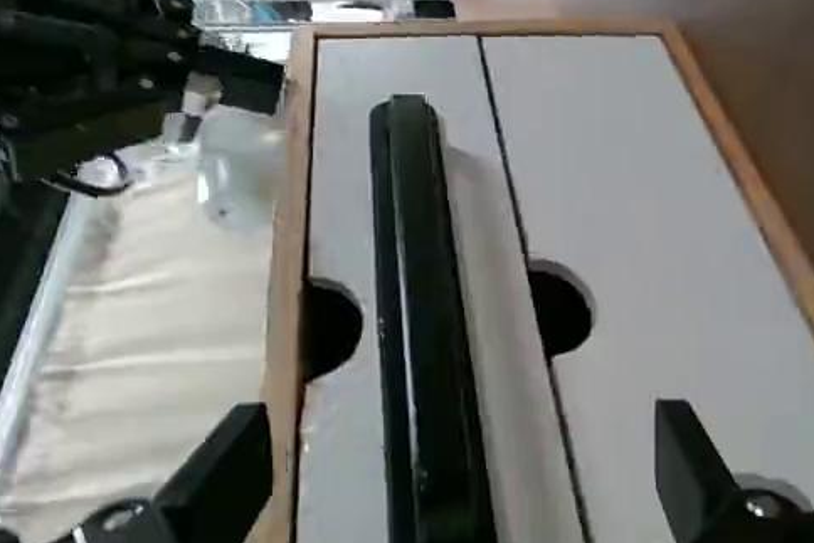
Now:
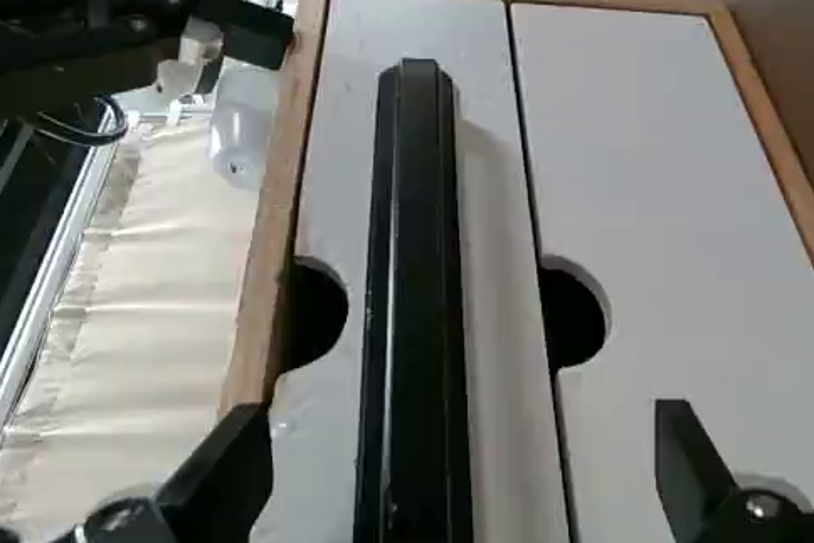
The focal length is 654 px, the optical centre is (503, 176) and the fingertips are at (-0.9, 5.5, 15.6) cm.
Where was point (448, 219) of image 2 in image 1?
[445, 235]
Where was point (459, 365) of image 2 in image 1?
[467, 362]
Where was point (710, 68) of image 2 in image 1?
[666, 83]
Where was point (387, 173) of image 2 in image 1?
[388, 200]
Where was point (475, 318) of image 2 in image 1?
[476, 321]
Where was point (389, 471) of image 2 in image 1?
[417, 446]
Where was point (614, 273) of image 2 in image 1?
[597, 271]
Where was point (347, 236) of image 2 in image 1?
[354, 257]
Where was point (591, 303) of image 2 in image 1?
[577, 299]
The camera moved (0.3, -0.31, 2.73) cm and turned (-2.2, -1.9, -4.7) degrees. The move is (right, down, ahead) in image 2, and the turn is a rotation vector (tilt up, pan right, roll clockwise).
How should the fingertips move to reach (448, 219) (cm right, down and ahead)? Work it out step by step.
Same point in image 1: (445, 235)
Lens distortion: small
With the camera's turn undone = (445, 235) rotated by (2.2, 1.9, 4.7) degrees = (463, 206)
Parallax in x = 463 - 448 = 15 px
Pixels from centre = 463 - 503 = -40 px
Depth = (focal length * move right - pixels from centre * move ahead) / parallax = (654 * 0.3 - (-40) * 2.73) / 15 = (196.2 - (-109.2)) / 15 = 305.4 / 15 = 20.4 cm
Right of the camera = (x - centre x) * depth / focal length = (448 - 503) * 20.4 / 654 = -1.7 cm
Down from the camera = (y - centre y) * depth / focal length = (219 - 176) * 20.4 / 654 = 1.3 cm
From the fingertips = (right, down, depth) - fingertips = (-1.7, 1.3, 20.4) - (-0.9, 5.5, 15.6) = (-0.8, -4.2, 4.8) cm
If I closed now, would that point be between the fingertips? no
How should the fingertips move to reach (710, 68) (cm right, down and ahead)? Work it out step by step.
Same point in image 1: (666, 83)
Lens distortion: small, but the point shifts too little to triangulate reliably
Depth ~ 30.2 cm
Right of the camera = (x - centre x) * depth / focal length = (710 - 503) * 30.2 / 654 = 9.6 cm
Down from the camera = (y - centre y) * depth / focal length = (68 - 176) * 30.2 / 654 = -5.0 cm
From the fingertips = (right, down, depth) - fingertips = (9.6, -5.0, 30.2) - (-0.9, 5.5, 15.6) = (10.5, -10.5, 14.6) cm
If I closed now, would that point be between the fingertips? no
